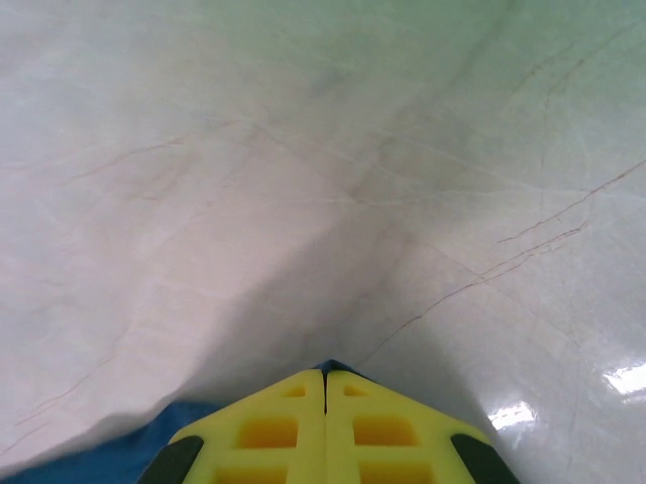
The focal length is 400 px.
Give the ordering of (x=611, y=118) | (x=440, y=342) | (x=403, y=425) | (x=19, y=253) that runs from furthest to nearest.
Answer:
(x=19, y=253)
(x=440, y=342)
(x=611, y=118)
(x=403, y=425)

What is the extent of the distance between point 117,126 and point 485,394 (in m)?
0.153

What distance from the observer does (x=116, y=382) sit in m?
0.162

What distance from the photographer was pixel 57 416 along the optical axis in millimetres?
174

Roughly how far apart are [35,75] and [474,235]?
0.160 m

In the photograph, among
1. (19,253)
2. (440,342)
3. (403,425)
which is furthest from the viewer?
(19,253)

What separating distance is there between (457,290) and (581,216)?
1.56 inches

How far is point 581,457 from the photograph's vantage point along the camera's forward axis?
0.405 ft

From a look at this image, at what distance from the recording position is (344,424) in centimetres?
6.7

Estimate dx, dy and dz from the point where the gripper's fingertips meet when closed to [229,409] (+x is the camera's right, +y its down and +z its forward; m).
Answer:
(-0.018, -0.005, -0.021)

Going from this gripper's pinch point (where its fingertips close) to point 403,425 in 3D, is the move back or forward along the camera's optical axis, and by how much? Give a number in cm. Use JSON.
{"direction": "back", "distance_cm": 2.3}

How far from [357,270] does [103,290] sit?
100 mm

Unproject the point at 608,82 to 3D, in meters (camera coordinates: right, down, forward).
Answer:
(0.075, -0.042, 0.101)

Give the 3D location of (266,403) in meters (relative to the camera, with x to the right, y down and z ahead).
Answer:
(-0.010, 0.030, 0.074)

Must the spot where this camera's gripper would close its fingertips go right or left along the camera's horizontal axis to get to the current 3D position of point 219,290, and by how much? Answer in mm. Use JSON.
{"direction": "left", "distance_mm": 37}

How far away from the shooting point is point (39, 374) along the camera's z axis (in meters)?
0.171

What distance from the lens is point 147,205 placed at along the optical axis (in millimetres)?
141

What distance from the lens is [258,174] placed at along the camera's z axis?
0.129m

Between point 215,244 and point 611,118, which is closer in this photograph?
point 611,118

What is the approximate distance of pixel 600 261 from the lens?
11.0 centimetres

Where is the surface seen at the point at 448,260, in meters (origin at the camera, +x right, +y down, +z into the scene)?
(0.040, 0.005, 0.120)

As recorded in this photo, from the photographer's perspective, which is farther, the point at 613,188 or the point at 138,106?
the point at 138,106

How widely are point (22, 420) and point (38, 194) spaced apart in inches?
4.24

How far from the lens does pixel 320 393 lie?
0.256 feet

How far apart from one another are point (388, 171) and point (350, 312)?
0.047 meters

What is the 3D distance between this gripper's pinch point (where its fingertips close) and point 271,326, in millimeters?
50
